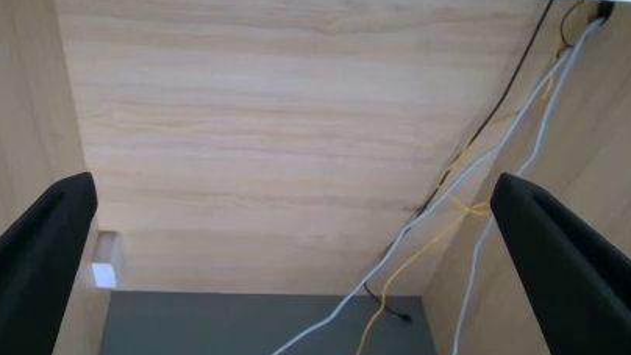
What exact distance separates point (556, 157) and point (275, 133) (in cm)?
42.8

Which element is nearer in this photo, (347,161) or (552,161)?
(552,161)

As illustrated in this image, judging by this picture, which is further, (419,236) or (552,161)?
(419,236)

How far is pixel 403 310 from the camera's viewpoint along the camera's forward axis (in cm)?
117.2

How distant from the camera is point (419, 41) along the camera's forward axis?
78.4 cm

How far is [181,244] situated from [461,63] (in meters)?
0.608

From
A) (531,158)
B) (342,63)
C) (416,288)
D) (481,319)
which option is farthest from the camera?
(416,288)

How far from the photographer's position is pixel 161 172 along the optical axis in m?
0.880

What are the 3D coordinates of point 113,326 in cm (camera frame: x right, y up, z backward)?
(-42.5, -31.5, -102.5)

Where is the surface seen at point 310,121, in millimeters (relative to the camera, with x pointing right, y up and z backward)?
(-11, 87, -850)

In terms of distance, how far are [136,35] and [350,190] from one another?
0.465m

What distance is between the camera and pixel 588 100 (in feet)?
2.515

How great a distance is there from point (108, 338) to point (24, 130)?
587 millimetres

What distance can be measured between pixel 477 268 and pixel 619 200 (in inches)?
13.16

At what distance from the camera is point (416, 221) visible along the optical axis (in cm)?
103.8

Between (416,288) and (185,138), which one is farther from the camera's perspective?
(416,288)

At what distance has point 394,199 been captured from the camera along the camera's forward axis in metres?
1.001

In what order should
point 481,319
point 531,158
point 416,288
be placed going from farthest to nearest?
point 416,288 > point 481,319 > point 531,158

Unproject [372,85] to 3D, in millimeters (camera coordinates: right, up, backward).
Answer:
(85, 138, -822)

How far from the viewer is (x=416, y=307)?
118.3 centimetres

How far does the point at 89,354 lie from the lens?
36.31 inches

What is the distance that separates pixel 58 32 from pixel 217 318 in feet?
2.177

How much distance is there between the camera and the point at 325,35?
0.753 metres
